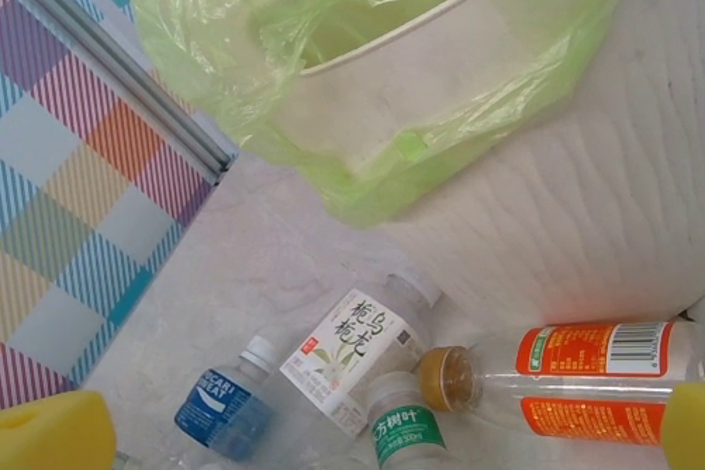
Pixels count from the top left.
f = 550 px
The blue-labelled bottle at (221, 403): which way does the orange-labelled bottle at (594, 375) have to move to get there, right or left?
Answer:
left
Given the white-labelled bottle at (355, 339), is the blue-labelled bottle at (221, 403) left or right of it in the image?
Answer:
left
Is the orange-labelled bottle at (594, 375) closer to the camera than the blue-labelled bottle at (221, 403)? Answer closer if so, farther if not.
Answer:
closer
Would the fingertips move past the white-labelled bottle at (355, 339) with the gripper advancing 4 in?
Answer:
no
